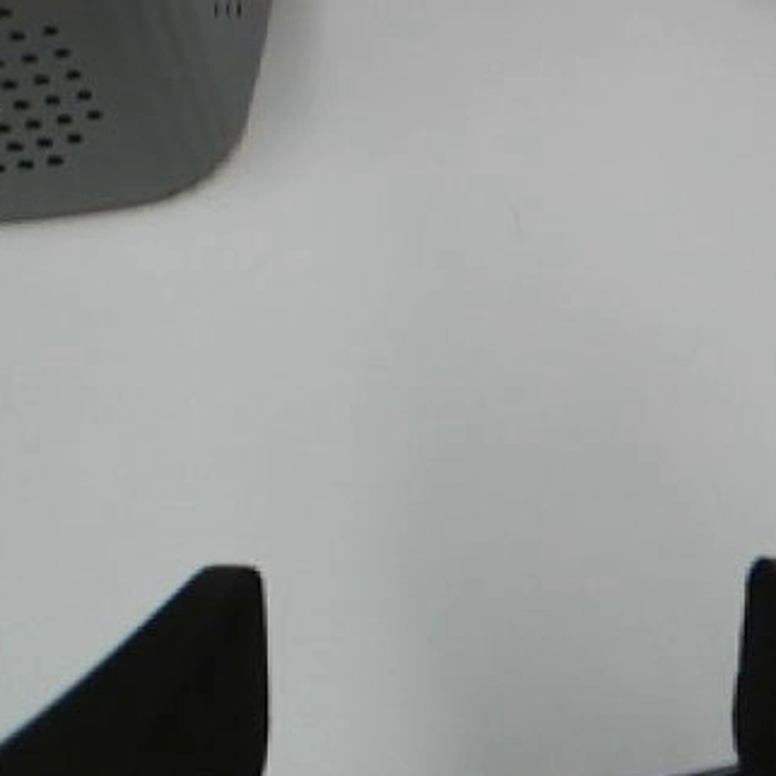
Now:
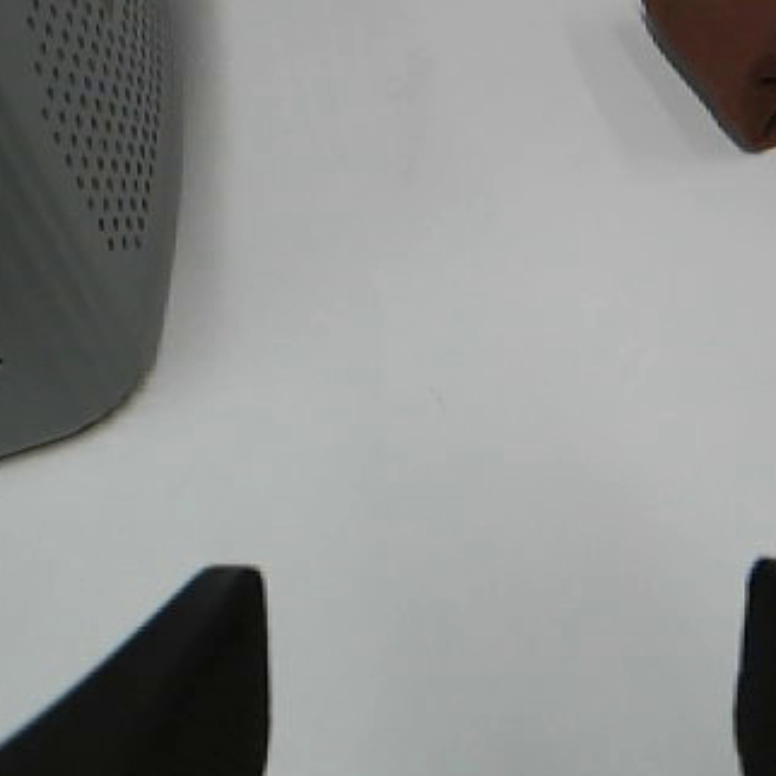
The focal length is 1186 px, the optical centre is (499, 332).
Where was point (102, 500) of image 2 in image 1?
[181, 265]
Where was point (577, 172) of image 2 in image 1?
[688, 0]
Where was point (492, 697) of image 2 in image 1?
[540, 510]
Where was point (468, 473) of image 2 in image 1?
[541, 295]
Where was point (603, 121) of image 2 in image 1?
out of view
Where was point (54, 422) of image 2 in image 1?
[141, 182]
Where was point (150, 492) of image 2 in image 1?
[229, 265]
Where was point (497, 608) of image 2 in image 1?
[554, 428]
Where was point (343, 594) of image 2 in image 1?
[408, 392]
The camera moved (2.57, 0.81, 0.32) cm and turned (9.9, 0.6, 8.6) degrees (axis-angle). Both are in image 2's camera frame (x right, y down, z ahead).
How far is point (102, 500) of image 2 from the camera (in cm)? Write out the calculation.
Same point in image 1: (181, 265)
Lens distortion: small
Corrected for the turn = (181, 265) rotated by (-9.9, -0.6, -8.6) degrees = (174, 520)
Shift in x = 174 - 102 = 72 px
Pixels from centre = 174 - 499 = -325 px
Depth = (focal length · move right - pixels from centre · move ahead) / shift = (1186 · 2.57 - (-325) · 0.32) / 72 = (3048.02 - (-104)) / 72 = 3152.02 / 72 = 43.8 cm
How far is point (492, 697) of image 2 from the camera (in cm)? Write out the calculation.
Same point in image 1: (540, 510)
Lens distortion: small
Corrected for the turn = (540, 510) rotated by (-9.9, -0.6, -8.6) degrees = (572, 719)
Shift in x = 572 - 492 = 80 px
Pixels from centre = 572 - 499 = 73 px
Depth = (focal length · move right - pixels from centre · move ahead) / shift = (1186 · 2.57 - 73 · 0.32) / 80 = (3048.02 - 23.36) / 80 = 3024.66 / 80 = 37.8 cm
